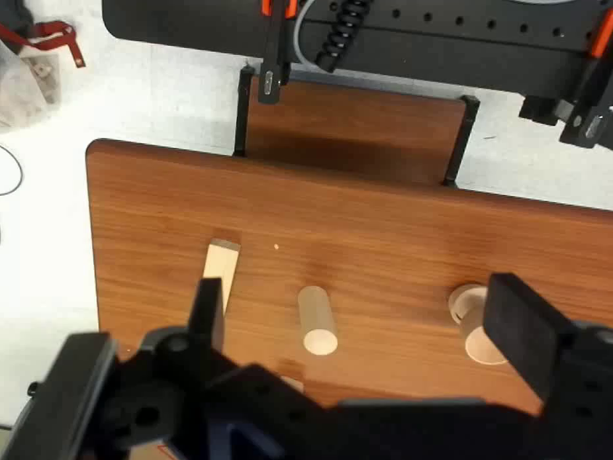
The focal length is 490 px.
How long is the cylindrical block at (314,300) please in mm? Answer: 71 mm
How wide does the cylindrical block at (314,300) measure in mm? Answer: 31 mm
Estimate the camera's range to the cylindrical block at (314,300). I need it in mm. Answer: 478 mm
